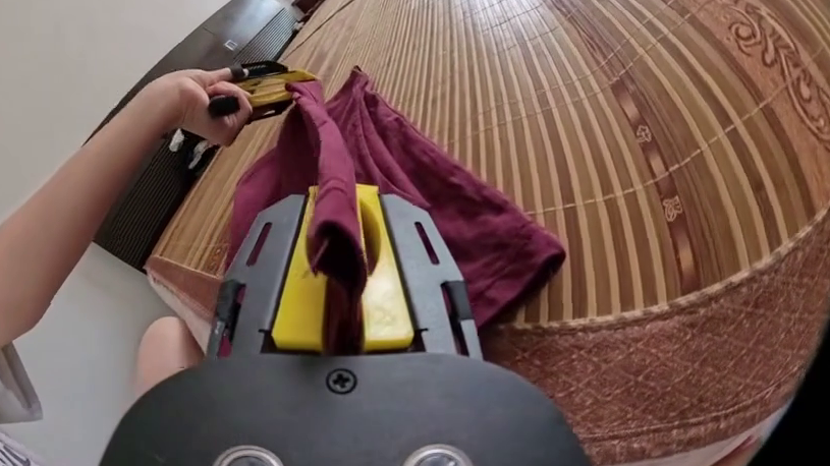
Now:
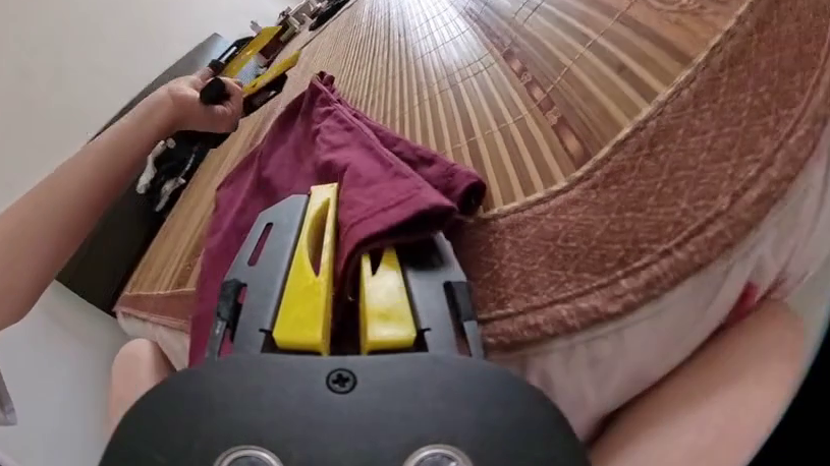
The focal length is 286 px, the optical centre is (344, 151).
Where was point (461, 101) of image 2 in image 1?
[560, 142]
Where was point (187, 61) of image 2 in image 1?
[222, 15]
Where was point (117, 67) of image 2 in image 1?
[149, 24]
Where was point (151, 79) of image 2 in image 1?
[184, 36]
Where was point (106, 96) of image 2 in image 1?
[138, 53]
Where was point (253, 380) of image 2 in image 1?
on the gripper
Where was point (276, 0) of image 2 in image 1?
out of view
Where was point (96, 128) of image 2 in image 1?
[128, 86]
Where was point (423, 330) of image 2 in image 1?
on the gripper
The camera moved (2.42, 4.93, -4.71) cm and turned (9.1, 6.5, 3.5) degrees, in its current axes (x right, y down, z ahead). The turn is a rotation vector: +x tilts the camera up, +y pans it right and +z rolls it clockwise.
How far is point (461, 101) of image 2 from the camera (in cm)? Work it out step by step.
In image 1: (560, 142)
Lens distortion: too large to triangulate
Depth by eye ~ 20.5 cm
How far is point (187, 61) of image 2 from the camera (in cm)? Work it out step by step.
In image 1: (222, 15)
Lens distortion: too large to triangulate
Depth by eye ~ 201.5 cm
